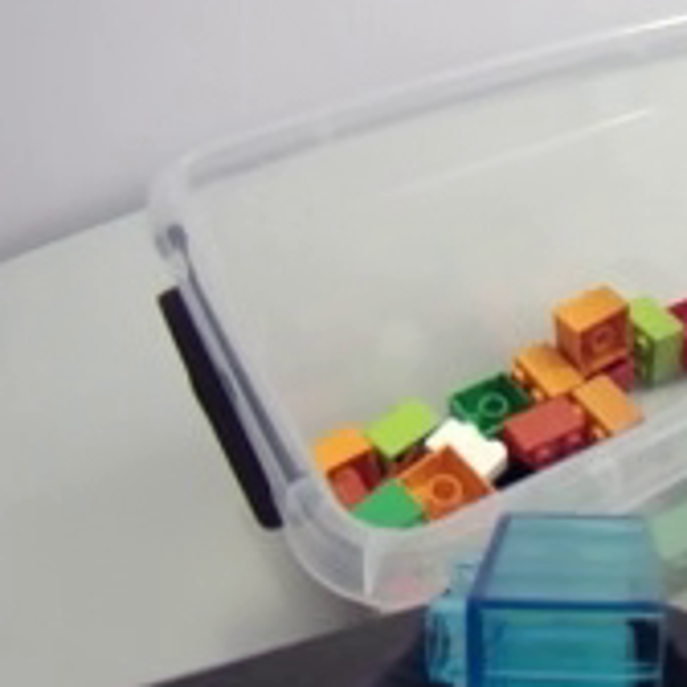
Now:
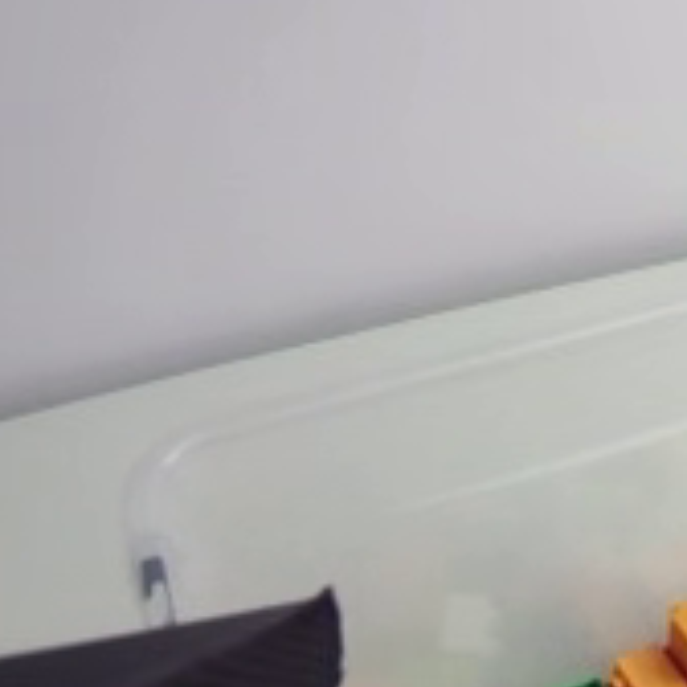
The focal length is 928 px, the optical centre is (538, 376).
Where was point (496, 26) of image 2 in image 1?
out of view
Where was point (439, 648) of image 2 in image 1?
[378, 354]
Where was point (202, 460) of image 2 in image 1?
[199, 173]
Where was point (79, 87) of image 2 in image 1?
out of view
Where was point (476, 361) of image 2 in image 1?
[383, 97]
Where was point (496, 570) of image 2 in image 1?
[413, 265]
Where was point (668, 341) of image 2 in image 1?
[521, 81]
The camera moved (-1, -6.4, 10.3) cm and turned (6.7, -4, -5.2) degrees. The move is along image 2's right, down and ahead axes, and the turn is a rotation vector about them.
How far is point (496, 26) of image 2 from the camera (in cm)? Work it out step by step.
Same point in image 1: out of view, so can't triangulate
Depth by eye: about 45.1 cm
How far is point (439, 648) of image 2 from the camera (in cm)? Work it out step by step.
Same point in image 1: (378, 354)
Lens distortion: too large to triangulate
Depth by eye: about 29.0 cm
